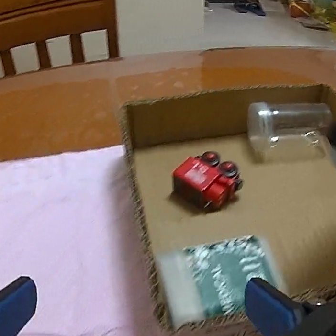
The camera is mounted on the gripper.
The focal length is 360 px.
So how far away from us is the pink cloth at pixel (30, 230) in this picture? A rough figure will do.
I'd estimate 34 cm.
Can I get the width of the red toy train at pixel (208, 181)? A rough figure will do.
Just about 6 cm.
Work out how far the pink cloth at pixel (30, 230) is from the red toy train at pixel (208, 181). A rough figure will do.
roughly 18 cm
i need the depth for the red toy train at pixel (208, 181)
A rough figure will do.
Close to 31 cm.
